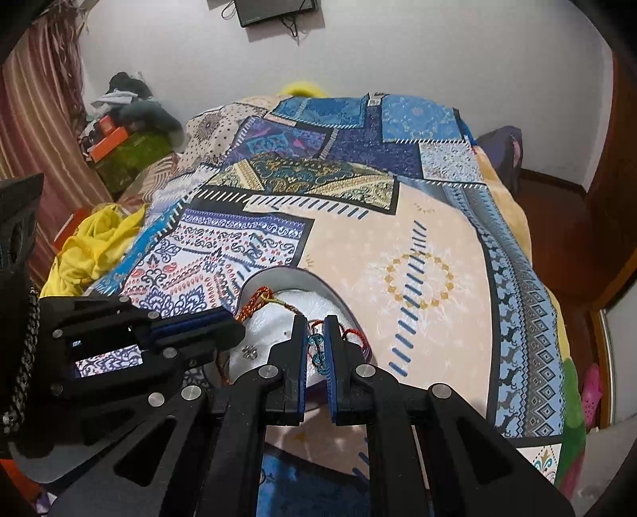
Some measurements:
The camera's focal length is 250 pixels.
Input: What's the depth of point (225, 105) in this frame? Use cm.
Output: 54.7 centimeters
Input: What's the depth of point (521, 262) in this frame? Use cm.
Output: 18.2 centimeters
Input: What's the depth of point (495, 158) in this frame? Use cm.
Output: 86.3 centimeters
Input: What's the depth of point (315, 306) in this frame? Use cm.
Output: 16.3 centimeters
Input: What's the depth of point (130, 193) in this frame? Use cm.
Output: 91.9 centimeters
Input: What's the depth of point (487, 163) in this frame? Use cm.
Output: 39.5 centimeters
